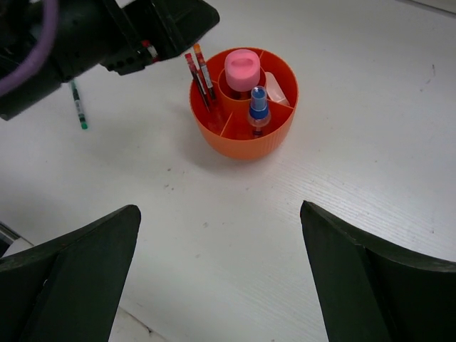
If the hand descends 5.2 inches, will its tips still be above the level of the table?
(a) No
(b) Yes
b
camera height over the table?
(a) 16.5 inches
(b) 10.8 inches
a
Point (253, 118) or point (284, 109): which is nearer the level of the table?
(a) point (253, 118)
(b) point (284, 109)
b
